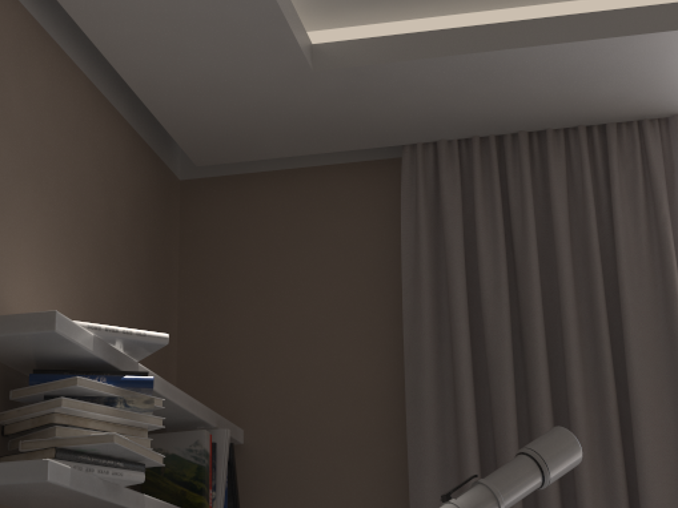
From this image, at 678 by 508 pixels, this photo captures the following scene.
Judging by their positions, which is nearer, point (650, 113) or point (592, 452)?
point (592, 452)

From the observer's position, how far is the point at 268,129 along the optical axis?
151 inches

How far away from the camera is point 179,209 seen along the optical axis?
416 centimetres

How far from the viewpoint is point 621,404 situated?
352 centimetres

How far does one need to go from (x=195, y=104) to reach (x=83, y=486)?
4.66 ft

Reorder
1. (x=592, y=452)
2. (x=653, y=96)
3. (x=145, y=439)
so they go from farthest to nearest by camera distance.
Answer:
(x=653, y=96)
(x=592, y=452)
(x=145, y=439)

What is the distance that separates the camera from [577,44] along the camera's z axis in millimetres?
3347

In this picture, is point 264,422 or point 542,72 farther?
point 264,422

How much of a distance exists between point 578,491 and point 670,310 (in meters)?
0.63

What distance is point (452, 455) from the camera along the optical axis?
358 centimetres

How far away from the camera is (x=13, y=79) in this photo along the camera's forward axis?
3071 millimetres

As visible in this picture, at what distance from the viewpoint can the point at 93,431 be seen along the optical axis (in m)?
2.76

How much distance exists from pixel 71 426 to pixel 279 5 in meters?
1.22

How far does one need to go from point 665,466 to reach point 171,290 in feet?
5.65

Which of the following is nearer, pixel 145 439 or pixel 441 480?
pixel 145 439

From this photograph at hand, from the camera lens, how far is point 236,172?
164 inches

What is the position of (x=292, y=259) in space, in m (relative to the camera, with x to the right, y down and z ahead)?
(-0.15, 0.02, 4.00)

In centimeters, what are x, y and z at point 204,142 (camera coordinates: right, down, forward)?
(-43, -36, 393)

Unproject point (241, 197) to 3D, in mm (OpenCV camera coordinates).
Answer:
(-331, -194, 4130)

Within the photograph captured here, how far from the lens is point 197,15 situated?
3.21 meters

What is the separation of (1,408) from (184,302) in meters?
1.27

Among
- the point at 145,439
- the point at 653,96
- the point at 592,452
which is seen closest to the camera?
the point at 145,439

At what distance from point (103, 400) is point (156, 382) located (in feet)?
1.26
